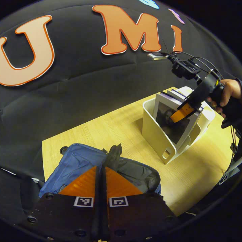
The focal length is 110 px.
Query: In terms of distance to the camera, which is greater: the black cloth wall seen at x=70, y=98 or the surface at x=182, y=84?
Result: surface at x=182, y=84
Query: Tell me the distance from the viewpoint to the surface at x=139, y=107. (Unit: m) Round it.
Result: 0.70
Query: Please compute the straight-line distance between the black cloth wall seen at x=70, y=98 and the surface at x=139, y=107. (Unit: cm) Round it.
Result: 44
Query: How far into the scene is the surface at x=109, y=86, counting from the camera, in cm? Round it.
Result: 51
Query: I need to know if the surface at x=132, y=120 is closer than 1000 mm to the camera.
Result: yes
